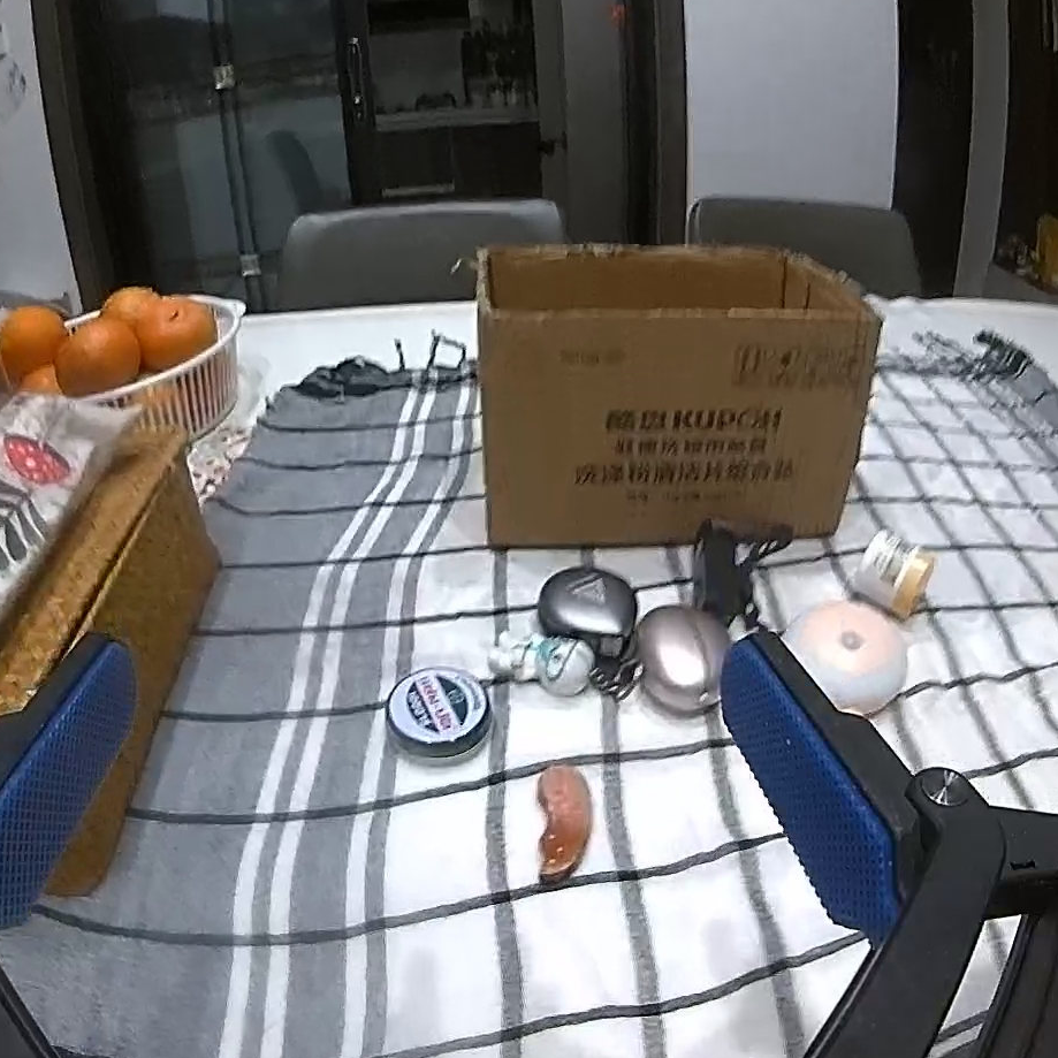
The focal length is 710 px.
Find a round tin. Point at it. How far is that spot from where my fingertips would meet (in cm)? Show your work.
Where the fingertips would meet: pixel (426, 622), depth ≈ 13.1 cm
Round tin: pixel (439, 712), depth ≈ 30.3 cm
Ahead = object depth − fingertip depth = 30.3 − 13.1 = 17.2 cm
Right of the fingertips ≈ 0.5 cm
Down from the fingertips ≈ 8.9 cm
Total distance = √(ahead² + right² + down²) = √(17.2² + 0.5² + 8.9²) = 19.4 cm
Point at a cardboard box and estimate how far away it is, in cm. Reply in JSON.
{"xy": [656, 389], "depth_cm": 35.8}
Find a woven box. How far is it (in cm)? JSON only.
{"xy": [132, 566], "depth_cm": 31.3}
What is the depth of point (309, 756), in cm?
30.3
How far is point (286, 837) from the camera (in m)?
0.27
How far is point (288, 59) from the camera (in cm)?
151.3
